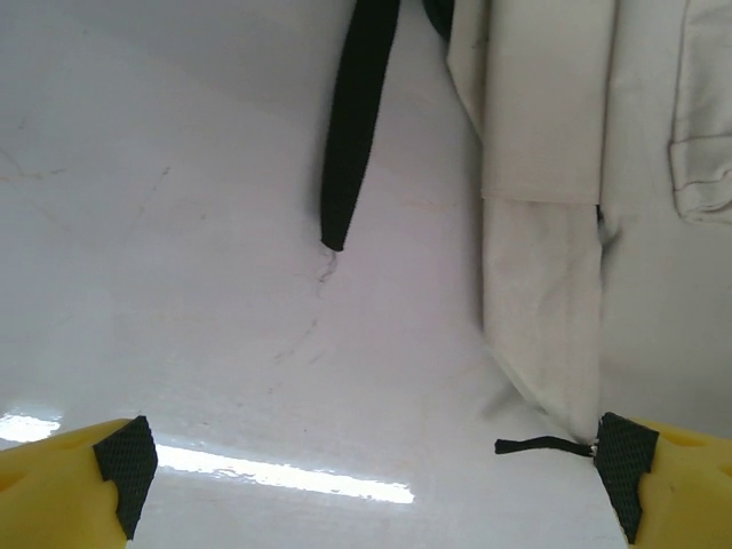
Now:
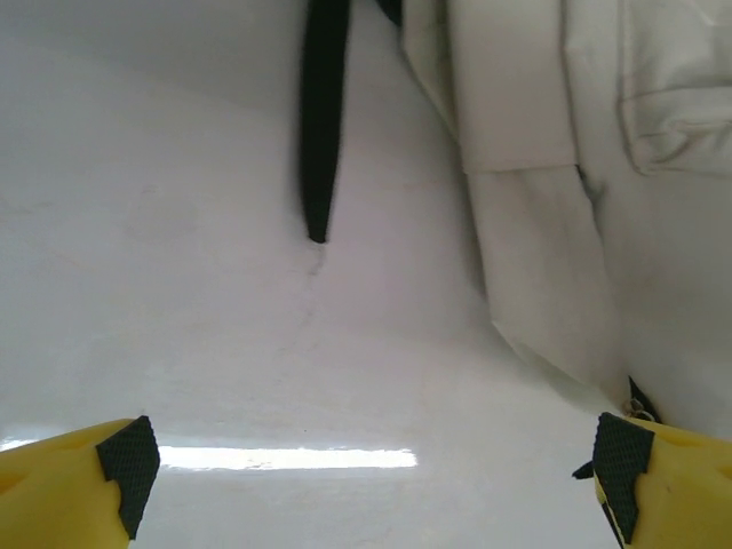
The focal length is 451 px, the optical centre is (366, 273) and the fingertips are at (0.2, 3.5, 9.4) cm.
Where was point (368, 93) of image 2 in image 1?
[405, 104]
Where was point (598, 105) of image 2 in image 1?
[639, 146]
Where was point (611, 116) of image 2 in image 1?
[656, 158]
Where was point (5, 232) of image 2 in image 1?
[11, 195]
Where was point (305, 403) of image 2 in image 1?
[297, 417]
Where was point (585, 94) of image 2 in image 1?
[623, 133]
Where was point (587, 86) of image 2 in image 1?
[629, 125]
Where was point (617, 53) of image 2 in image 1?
[673, 92]
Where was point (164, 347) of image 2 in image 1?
[160, 337]
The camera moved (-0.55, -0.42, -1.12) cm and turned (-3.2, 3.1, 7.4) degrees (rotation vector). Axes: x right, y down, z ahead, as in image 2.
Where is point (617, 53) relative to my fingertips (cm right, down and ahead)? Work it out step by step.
Same point in image 1: (673, 92)
Lens distortion: small
Corrected for the turn = (673, 92) rotated by (3.2, -3.1, -7.4) degrees = (619, 32)
Shift in y = 32 − 53 = -21 px
Pixels from centre = 32 − 273 = -241 px
Depth = (focal length × move down − pixels from centre × move ahead) ÷ shift = (451 × (-0.42) − (-241) × (-1.12)) ÷ (-21) = (-189.42 − 269.92) ÷ (-21) = -459.34 ÷ (-21) = 21.9 cm
Right of the camera ≈ 12.3 cm
Down from the camera ≈ -10.9 cm
Offset = (right, down, depth) − fingertips = (12.3, -10.9, 21.9) − (0.2, 3.5, 9.4) = (12.1, -14.4, 12.5) cm
If I closed now, would that point be between the fingertips? no
